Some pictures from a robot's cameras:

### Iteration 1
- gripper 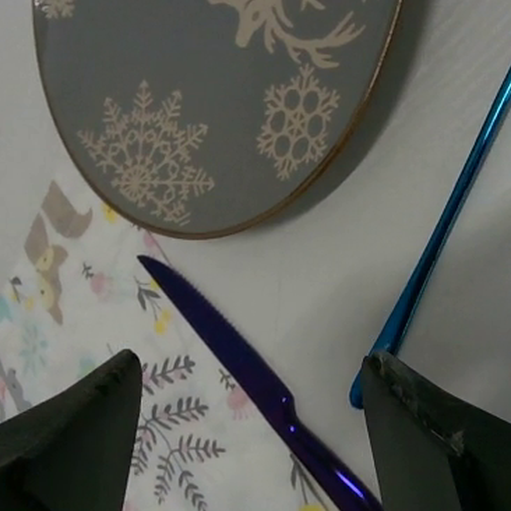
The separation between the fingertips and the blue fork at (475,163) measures 10.3 centimeters.

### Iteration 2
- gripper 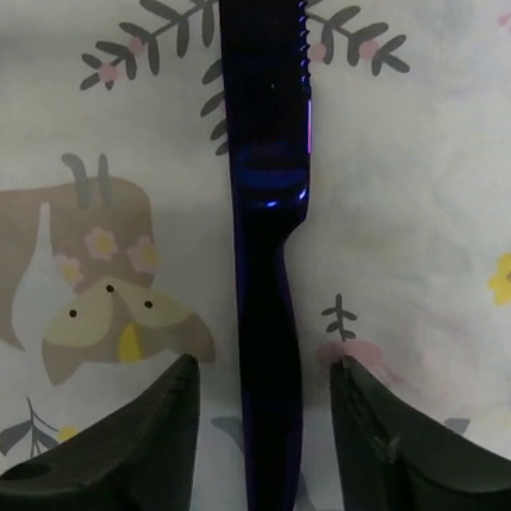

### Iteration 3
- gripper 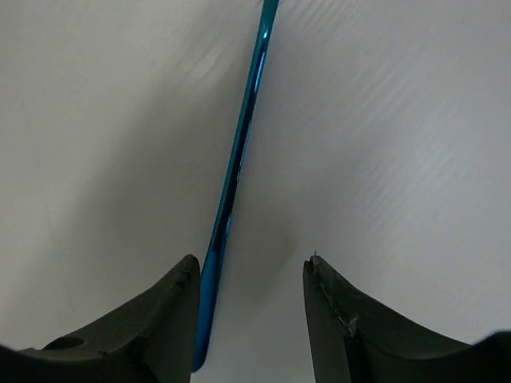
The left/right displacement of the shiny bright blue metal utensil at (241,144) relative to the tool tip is 0.3 centimeters to the left.
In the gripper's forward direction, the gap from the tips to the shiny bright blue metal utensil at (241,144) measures 3.4 centimeters.
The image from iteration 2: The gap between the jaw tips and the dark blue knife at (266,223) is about 4.0 centimeters.
